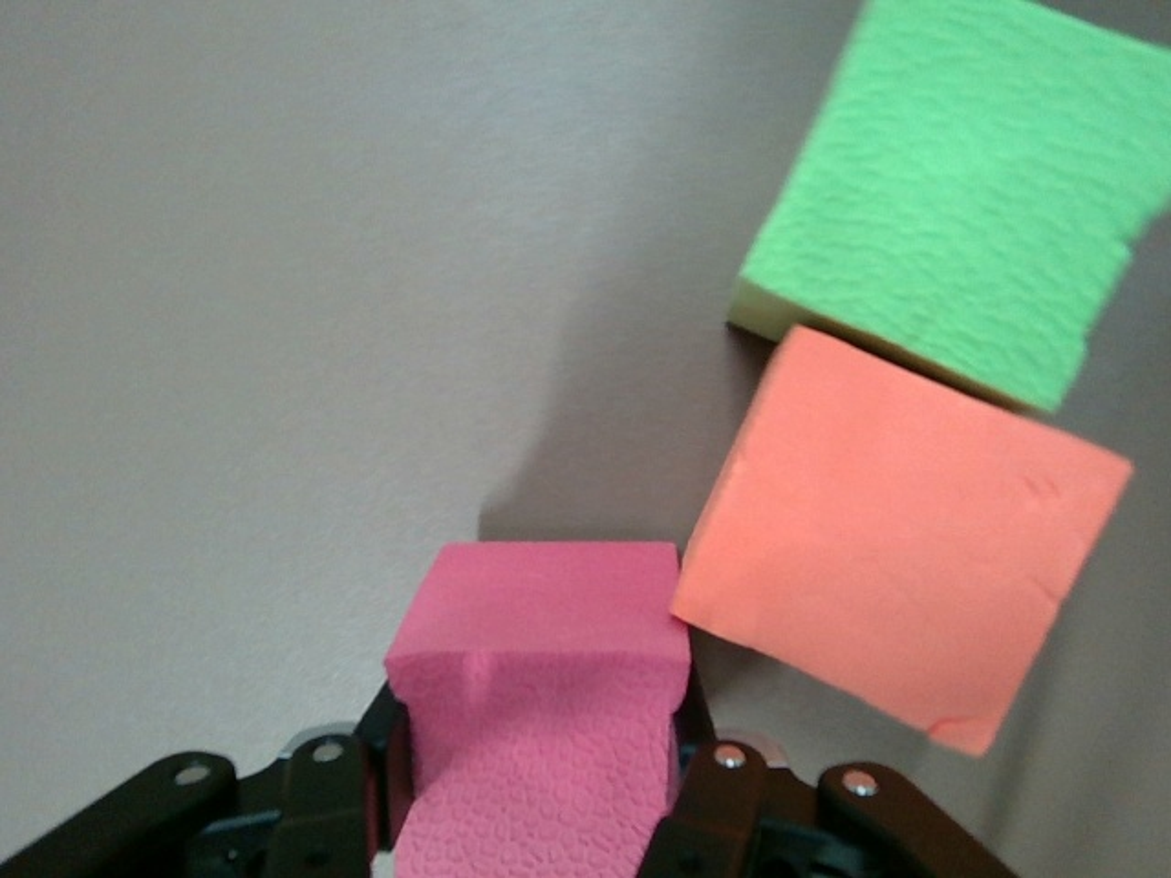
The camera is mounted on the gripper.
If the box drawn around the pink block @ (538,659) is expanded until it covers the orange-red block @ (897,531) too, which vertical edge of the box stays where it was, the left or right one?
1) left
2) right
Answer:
1
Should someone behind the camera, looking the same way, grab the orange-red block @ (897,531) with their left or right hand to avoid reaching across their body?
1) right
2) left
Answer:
1
